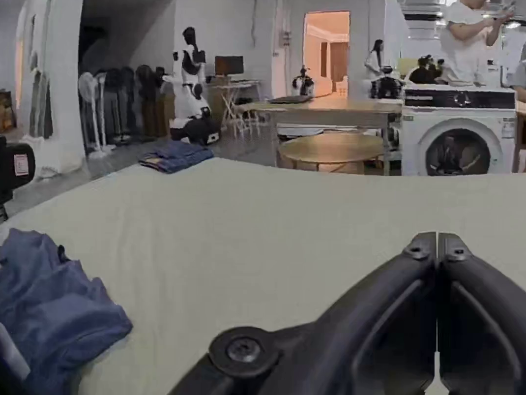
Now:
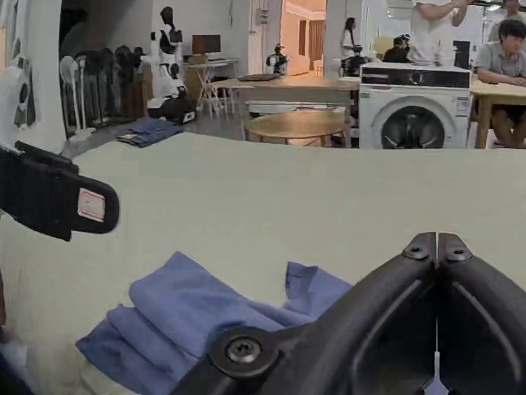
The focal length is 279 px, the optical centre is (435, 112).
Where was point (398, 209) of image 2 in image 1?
[480, 244]
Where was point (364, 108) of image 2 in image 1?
[407, 132]
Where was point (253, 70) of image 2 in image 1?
[278, 92]
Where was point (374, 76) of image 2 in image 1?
[417, 98]
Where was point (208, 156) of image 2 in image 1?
[246, 186]
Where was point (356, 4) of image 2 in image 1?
[378, 26]
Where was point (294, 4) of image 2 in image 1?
[315, 26]
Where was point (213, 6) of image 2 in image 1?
[235, 27]
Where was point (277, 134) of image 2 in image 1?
[310, 159]
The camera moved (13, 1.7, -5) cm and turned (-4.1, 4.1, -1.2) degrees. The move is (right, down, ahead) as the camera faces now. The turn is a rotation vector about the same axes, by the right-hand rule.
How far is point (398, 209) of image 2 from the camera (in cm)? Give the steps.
In image 1: (480, 244)
Lens distortion: too large to triangulate
Estimated depth ≈ 59.4 cm
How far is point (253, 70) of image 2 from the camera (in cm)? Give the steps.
In image 1: (278, 92)
Lens distortion: too large to triangulate
Estimated depth ≈ 528.5 cm
